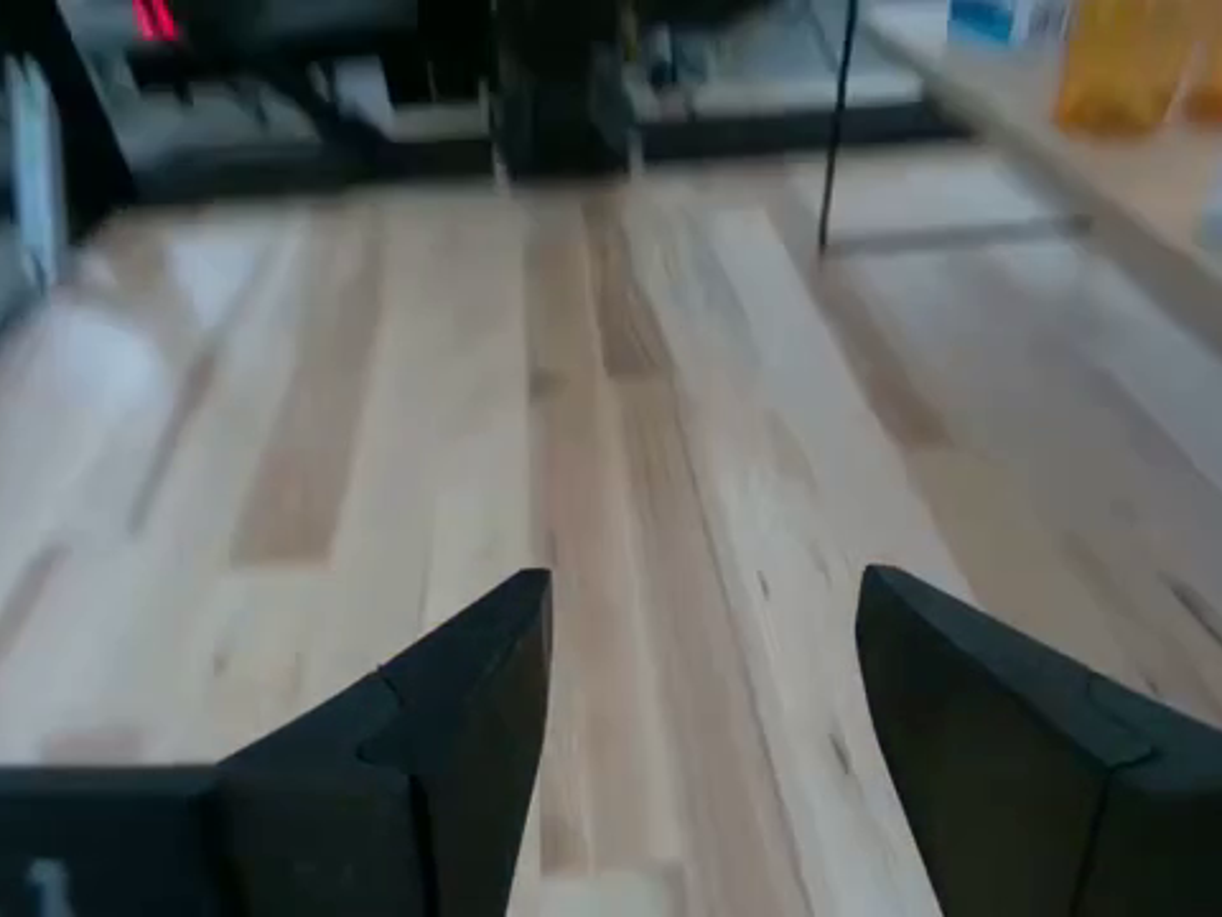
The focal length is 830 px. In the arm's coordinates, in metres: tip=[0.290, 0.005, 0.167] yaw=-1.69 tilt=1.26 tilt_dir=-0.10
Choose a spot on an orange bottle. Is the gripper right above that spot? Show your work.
Orange bottle: pixel (1106, 67)
Where the gripper would land: below the image
Offset right in the image ≈ 0.157 m
Offset up in the image ≈ 0.241 m
Image right, in the arm's axes = (cos(yaw), sin(yaw)) = (cos(-1.69), sin(-1.69)) = (-0.119, -0.993)
Image up, in the arm's axes = (-sin(yaw), cos(yaw)) = (0.993, -0.119)
Move = offset right × image right + offset up × image up = 0.157 × (-0.119, -0.993) + 0.241 × (0.993, -0.119) = (0.221, -0.185) m
New position = tip + move = (0.290, 0.005) + (0.221, -0.185) = (0.511, -0.180) m
Distance to move = √(0.221² + (-0.185)²) = 0.288 m
Lined up (within 0.02 m)? 0.288 ≥ 0.02, so no
